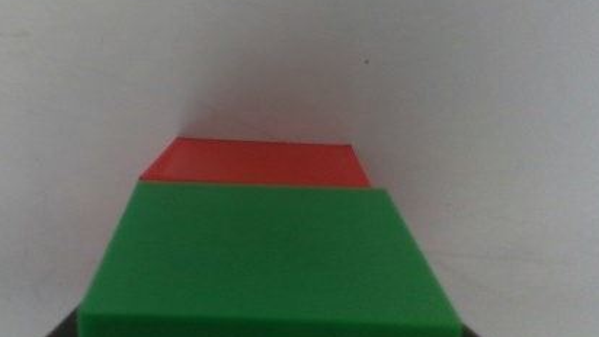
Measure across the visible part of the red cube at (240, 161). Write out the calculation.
Actual size ≈ 5.2 cm
Edge pixels: (156, 159), (361, 165)
Size in pixels = √((361 − 156)² + (165 − 159)²) = 205 px
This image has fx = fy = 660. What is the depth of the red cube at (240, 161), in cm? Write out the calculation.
Depth = focal length × actual size / size in pixels = 660 × 5.2 / 205 = 16.7 cm
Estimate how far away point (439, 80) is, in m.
0.17
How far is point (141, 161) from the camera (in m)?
0.19
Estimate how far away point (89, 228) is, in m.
0.19
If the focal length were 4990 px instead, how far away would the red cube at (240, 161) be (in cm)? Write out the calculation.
Depth = focal length × actual size / size in pixels = 4990 × 5.2 / 205 = 126.6 cm
